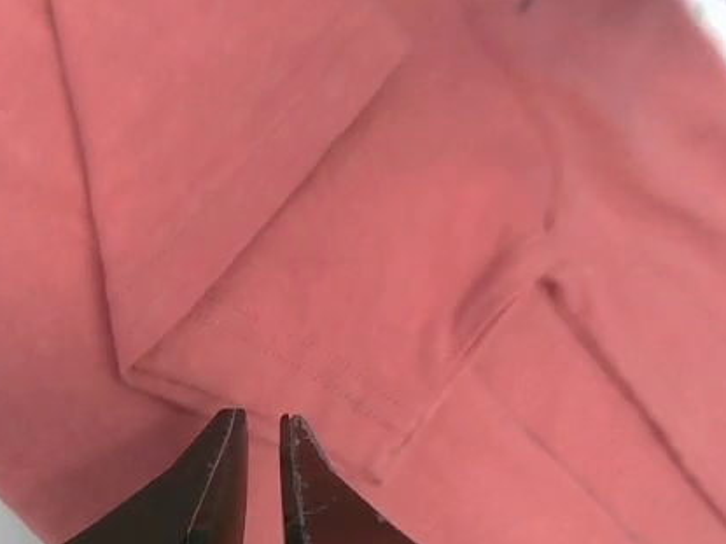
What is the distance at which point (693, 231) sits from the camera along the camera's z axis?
24.7 centimetres

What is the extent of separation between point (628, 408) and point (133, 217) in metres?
0.172

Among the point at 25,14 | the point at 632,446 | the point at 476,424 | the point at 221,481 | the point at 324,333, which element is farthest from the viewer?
the point at 632,446

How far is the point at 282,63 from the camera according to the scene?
0.178 m

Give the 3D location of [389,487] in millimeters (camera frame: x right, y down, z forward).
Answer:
(7, 62, 194)

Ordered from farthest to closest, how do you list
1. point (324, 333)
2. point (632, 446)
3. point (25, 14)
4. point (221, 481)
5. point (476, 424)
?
1. point (632, 446)
2. point (476, 424)
3. point (324, 333)
4. point (25, 14)
5. point (221, 481)

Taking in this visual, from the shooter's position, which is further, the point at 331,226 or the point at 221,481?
the point at 331,226

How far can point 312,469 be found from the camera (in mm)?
104

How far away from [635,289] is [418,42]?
109mm

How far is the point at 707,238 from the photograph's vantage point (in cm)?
25.0

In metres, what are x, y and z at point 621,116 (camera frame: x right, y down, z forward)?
(0.083, -0.050, 0.230)

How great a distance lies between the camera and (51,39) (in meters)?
0.157

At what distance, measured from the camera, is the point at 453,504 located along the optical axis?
0.667ft

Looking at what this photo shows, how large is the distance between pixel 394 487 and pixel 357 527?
0.380ft

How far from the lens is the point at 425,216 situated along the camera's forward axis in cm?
19.8

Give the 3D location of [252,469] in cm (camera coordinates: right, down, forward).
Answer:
(-2.9, 5.2, 17.7)

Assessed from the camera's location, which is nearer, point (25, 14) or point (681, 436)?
point (25, 14)

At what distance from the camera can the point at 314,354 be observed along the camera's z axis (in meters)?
0.182

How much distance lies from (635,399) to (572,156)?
84 millimetres

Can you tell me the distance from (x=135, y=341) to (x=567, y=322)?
13.5 cm

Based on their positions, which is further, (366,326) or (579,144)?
(579,144)

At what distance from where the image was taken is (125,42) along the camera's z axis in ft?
0.533

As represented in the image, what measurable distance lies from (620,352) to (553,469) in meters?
0.045
